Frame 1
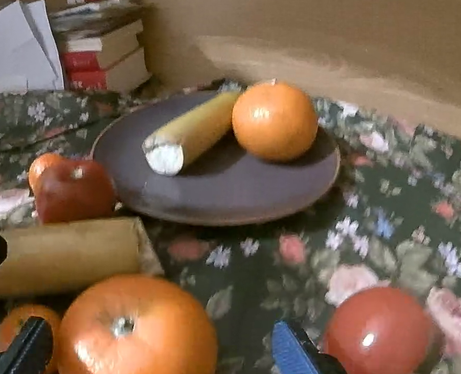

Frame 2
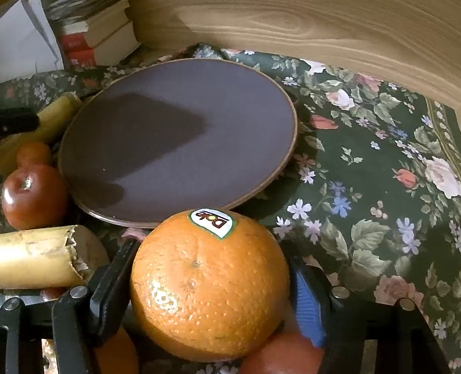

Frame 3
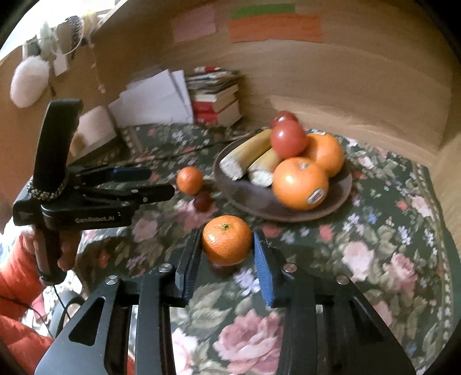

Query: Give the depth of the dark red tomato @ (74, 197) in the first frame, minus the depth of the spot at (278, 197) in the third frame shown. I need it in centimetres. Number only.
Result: -2.7
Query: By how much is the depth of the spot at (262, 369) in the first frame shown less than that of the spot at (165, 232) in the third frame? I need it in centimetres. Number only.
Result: 6.6
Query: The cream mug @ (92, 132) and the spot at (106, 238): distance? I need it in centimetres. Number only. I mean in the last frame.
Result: 26.1
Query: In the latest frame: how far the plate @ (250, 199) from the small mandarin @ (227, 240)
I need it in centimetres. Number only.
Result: 11.1
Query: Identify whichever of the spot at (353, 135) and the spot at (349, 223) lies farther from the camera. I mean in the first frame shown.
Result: spot at (353, 135)
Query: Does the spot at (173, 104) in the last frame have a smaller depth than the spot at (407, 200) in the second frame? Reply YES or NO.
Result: NO
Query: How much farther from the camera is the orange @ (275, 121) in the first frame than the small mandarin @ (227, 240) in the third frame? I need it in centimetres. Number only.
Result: 12.1
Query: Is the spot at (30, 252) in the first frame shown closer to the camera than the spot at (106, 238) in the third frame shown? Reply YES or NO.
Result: YES
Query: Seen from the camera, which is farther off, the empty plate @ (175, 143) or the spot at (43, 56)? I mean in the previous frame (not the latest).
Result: spot at (43, 56)
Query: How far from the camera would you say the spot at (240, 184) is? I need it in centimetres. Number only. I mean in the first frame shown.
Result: 23.3
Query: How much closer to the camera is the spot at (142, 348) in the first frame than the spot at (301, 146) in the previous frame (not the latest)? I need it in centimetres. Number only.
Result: 9.2
